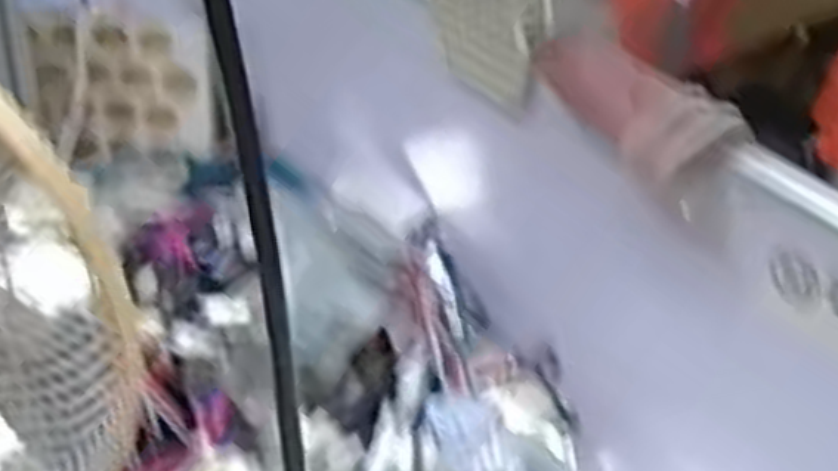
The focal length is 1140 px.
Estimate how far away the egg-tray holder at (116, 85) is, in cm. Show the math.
Edges: (34, 93), (204, 94)
Physical size ≈ 16.6 cm
Apparent size = √((204 - 34)² + (94 - 93)²) = 170 px
Depth = focal length · physical size / apparent size = 1140 · 16.6 / 170 = 111.3 cm
